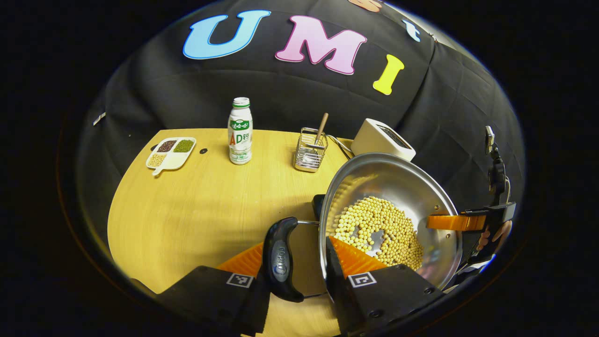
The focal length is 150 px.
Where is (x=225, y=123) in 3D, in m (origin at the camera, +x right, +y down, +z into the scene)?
(-0.322, -0.239, 0.573)

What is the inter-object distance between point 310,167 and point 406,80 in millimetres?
865

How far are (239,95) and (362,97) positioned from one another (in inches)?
23.04

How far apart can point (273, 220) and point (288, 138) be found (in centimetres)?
37.5

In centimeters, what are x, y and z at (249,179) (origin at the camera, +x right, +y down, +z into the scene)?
(-12.8, 2.3, 37.3)

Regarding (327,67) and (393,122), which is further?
(393,122)

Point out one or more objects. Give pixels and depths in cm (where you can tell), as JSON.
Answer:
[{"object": "drink bottle", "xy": [240, 131], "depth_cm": 32.7}, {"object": "divided snack tray", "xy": [170, 152]}, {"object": "counter", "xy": [187, 211], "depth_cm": 25.5}, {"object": "toaster", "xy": [381, 140], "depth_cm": 40.5}, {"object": "wire holder", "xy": [310, 156]}]

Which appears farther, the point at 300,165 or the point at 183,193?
the point at 300,165

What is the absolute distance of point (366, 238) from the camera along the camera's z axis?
0.621 feet

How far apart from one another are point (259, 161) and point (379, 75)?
75.1 centimetres

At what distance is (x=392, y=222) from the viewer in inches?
8.52

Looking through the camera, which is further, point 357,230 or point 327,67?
point 327,67

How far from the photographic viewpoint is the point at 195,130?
0.480m

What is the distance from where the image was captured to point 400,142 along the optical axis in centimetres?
41.1

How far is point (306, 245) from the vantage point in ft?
0.882

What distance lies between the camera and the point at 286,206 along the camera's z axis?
33.7cm

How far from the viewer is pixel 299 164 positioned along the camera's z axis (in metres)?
0.426

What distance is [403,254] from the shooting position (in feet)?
0.559
